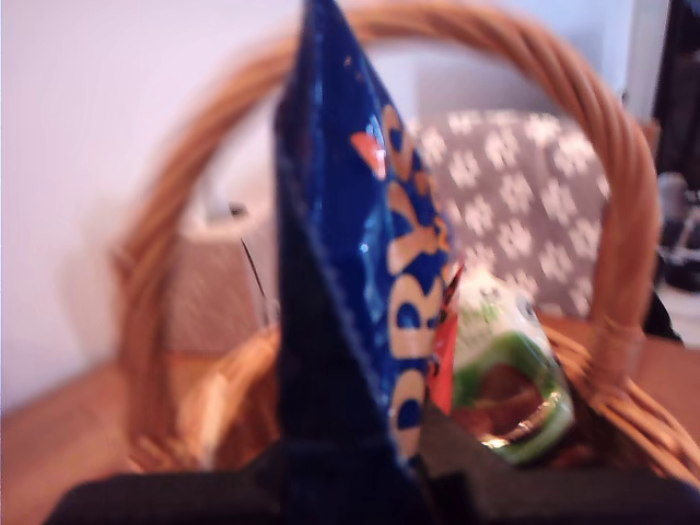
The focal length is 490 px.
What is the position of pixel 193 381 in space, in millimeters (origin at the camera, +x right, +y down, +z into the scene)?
(-147, 101, 444)

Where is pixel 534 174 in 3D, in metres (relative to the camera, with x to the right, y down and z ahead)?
(0.152, -0.081, 0.427)

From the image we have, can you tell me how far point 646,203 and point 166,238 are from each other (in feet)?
0.492

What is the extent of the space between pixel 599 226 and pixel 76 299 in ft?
1.518

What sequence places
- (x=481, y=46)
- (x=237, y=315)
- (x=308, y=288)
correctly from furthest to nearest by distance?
1. (x=237, y=315)
2. (x=481, y=46)
3. (x=308, y=288)

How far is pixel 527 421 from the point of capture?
0.180 metres

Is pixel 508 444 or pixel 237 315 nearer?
pixel 508 444

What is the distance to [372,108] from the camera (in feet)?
0.247

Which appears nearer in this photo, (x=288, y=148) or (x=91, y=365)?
(x=288, y=148)

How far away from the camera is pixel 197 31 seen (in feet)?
1.593

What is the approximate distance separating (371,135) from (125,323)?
0.101m

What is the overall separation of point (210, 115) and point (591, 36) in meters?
1.266

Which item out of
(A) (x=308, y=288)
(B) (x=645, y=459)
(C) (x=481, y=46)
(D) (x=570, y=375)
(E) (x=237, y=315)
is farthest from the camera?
(E) (x=237, y=315)

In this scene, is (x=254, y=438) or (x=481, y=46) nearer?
(x=481, y=46)

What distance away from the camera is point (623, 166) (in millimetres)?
160

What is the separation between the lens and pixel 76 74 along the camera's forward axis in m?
0.419

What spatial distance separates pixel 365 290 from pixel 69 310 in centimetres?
47.0

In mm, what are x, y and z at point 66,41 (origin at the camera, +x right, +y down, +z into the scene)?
(-239, -187, 407)

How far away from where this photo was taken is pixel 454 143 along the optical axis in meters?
0.475

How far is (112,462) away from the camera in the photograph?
1.189 ft

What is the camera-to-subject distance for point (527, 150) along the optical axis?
429 mm

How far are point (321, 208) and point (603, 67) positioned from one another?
4.643 feet

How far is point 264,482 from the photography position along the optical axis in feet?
0.187
